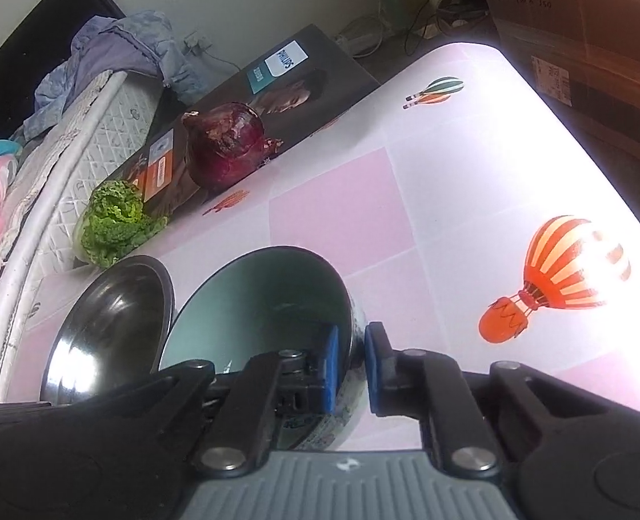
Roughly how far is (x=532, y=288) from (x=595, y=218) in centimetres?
6.6

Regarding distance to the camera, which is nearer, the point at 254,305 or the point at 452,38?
the point at 254,305

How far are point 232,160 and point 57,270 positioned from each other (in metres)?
0.549

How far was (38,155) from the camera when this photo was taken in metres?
0.959

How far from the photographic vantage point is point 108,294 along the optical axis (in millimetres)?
315

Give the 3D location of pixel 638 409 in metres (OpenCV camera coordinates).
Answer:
(0.131, 0.065, 0.134)

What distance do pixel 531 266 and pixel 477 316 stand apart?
0.124ft

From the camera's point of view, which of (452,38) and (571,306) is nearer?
(571,306)

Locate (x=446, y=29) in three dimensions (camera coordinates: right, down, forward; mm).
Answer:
(355, -656, 1057)

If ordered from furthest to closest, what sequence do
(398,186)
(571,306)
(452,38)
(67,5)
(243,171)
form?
(67,5) > (452,38) > (243,171) > (398,186) > (571,306)

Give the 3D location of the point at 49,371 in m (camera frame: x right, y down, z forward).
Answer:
(-0.227, 0.096, 0.298)

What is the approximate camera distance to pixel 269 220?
323 millimetres

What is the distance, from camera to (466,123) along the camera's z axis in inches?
11.06

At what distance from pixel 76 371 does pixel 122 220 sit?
0.828 feet

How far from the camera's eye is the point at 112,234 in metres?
0.477

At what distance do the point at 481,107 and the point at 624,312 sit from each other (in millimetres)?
189

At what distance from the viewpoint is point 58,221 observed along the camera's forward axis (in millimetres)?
786

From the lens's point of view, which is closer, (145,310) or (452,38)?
(145,310)

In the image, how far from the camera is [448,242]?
0.754 feet

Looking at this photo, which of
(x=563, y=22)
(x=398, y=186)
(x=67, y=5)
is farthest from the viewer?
(x=67, y=5)

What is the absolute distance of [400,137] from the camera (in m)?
0.301

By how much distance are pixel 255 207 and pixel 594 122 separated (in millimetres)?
738

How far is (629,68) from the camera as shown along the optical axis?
1.693ft
